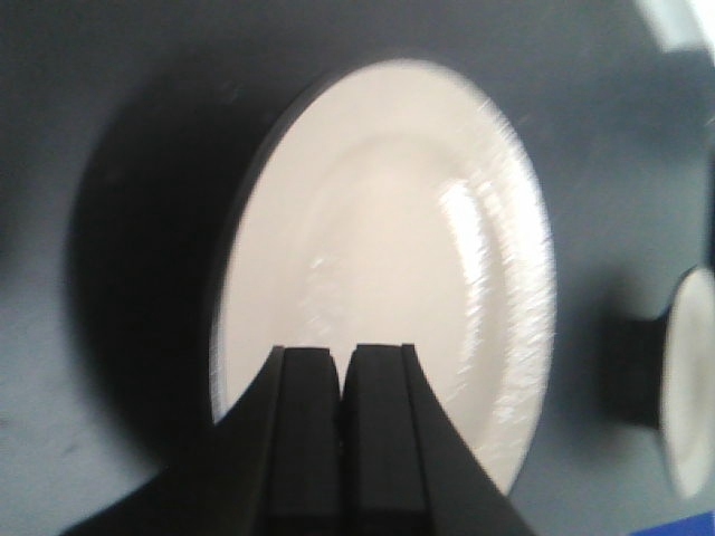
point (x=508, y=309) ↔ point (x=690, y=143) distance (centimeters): 58.9
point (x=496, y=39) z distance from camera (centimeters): 38.1
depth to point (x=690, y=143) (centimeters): 73.3
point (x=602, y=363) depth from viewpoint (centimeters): 49.3
